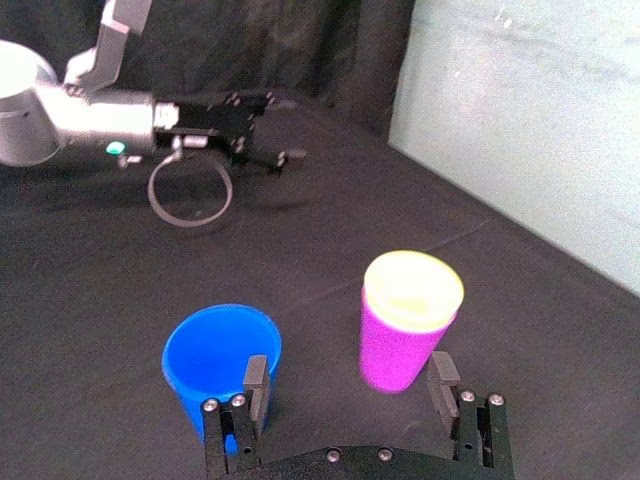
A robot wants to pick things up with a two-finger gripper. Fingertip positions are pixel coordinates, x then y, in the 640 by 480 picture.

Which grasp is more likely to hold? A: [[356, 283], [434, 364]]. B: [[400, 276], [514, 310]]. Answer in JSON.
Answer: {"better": "A", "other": "finger_hits_object"}

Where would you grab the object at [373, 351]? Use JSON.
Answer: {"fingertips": [[346, 293], [464, 333]]}

